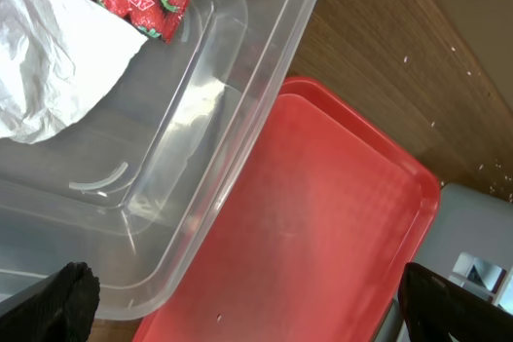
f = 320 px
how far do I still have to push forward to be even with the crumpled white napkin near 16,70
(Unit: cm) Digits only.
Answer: 8.8
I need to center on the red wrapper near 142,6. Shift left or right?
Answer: left
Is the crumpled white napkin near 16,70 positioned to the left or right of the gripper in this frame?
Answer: left
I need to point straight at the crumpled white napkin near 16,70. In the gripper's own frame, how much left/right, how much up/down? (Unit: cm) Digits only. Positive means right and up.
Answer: (-11.4, 4.7)
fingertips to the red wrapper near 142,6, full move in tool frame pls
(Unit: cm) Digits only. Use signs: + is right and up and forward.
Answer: (-6.1, 7.6, 13.4)
